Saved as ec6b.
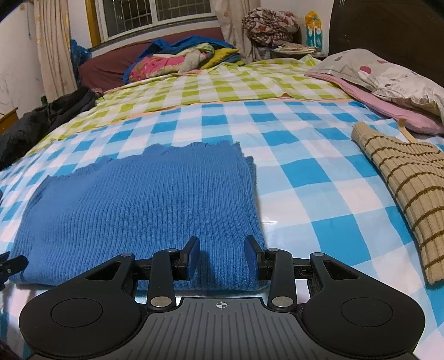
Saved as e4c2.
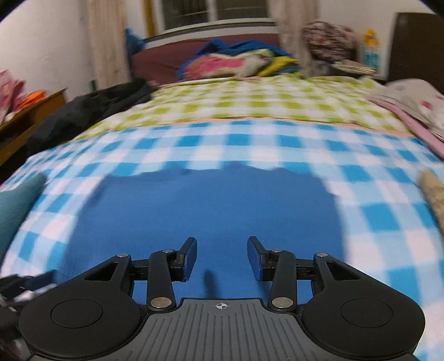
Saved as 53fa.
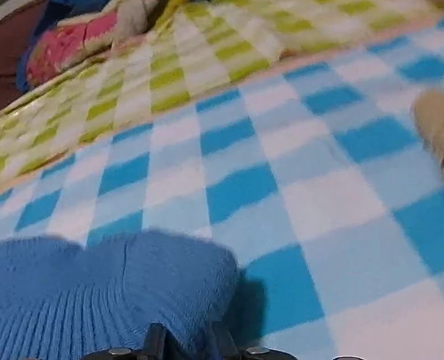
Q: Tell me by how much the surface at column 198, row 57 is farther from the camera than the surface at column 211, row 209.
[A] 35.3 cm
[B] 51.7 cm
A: A
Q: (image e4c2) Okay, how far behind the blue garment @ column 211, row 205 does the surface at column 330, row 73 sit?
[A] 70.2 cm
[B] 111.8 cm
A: B
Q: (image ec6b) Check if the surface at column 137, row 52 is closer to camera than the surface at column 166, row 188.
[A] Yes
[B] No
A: B
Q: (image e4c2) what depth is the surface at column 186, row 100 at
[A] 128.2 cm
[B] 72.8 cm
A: B
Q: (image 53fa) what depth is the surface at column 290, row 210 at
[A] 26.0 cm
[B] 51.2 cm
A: A
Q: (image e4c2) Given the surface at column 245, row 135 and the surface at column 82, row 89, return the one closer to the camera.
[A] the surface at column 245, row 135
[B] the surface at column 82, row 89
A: A
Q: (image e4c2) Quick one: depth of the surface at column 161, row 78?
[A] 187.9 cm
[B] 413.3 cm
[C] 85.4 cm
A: A
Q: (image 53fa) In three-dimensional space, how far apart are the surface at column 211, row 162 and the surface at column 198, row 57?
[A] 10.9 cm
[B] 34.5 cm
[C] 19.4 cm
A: B
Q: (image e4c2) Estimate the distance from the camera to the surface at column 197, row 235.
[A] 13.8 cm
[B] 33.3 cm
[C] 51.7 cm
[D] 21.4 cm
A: D
